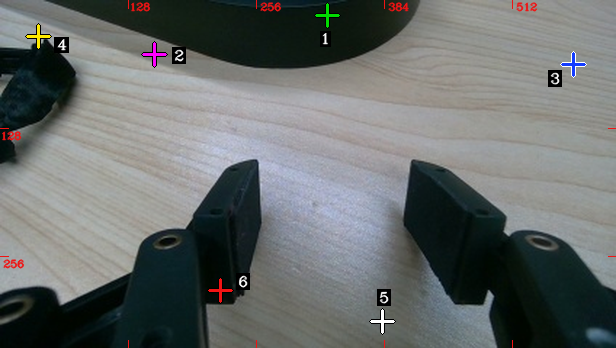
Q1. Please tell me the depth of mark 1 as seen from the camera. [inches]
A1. 4.8 inches from the camera.

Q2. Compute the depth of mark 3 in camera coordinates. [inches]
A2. 5.8 inches or so.

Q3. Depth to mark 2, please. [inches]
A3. 5.9 inches.

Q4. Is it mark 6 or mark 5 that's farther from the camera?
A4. Mark 5 is further.

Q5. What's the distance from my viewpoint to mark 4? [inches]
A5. I'd say 6.2 inches.

